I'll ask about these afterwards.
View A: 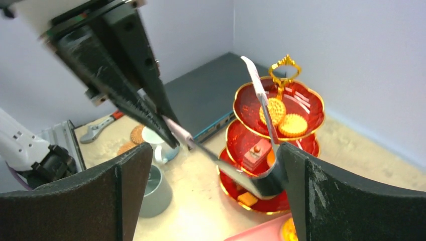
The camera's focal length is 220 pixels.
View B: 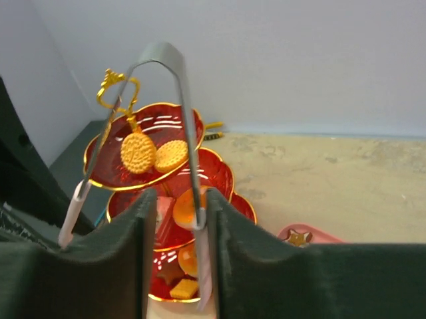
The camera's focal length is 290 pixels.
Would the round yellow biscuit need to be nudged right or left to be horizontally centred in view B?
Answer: right
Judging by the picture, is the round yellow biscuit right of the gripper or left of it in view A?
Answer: right
